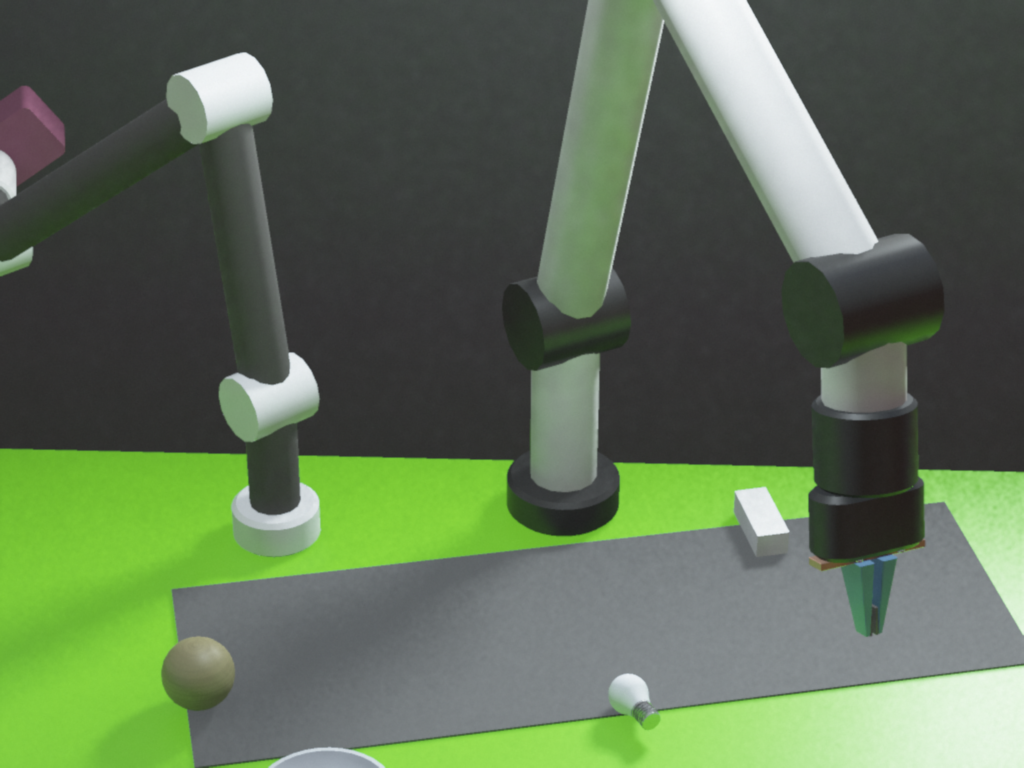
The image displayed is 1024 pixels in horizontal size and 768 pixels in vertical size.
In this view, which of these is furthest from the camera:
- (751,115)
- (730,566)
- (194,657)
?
(730,566)

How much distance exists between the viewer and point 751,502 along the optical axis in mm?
2112

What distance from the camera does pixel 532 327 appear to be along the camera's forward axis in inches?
79.19

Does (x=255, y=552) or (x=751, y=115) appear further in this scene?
(x=255, y=552)

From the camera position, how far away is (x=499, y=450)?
2531 millimetres

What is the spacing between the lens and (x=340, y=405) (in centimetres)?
250.8

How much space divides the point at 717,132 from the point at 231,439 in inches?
23.64

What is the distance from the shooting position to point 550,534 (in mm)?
2106

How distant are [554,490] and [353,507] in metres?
0.179

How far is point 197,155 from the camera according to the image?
2.361m

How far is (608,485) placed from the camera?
211.4 cm

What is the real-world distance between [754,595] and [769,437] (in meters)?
0.491

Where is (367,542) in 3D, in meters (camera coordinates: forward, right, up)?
(2.102, -0.123, -0.135)

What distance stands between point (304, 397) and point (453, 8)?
44.7 centimetres

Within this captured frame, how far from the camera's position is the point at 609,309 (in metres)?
2.019

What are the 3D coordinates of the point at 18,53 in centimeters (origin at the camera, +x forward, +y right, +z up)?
(231.0, -46.1, 30.9)
